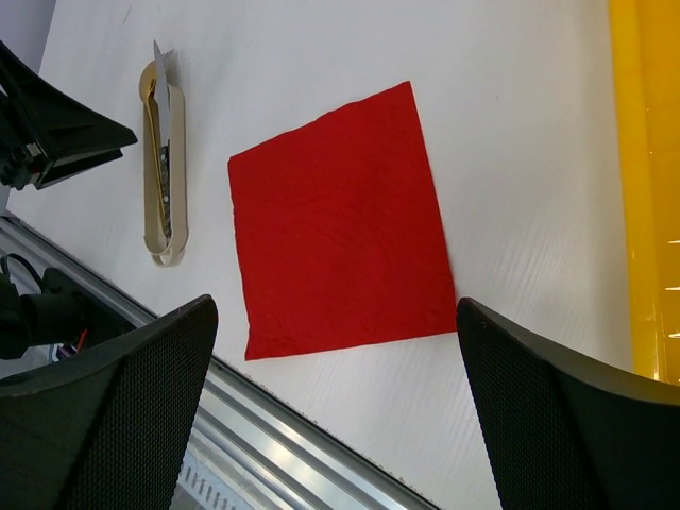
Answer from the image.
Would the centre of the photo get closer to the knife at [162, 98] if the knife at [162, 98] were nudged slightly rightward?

yes

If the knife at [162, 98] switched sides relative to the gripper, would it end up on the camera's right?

yes

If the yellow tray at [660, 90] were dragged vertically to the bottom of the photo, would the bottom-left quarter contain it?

no

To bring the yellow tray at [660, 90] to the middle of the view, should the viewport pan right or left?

right

